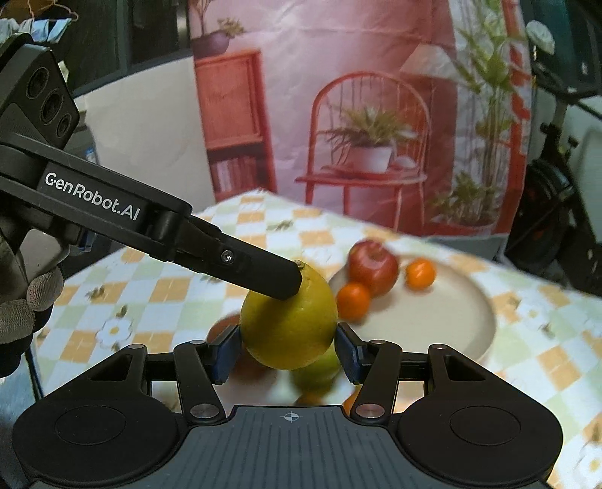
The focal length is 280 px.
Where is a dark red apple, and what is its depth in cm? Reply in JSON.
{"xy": [373, 265], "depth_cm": 28.7}
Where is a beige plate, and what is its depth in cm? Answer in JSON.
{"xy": [452, 313], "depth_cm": 27.6}
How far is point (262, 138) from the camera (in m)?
0.81
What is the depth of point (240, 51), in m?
0.65
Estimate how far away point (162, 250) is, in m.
0.08
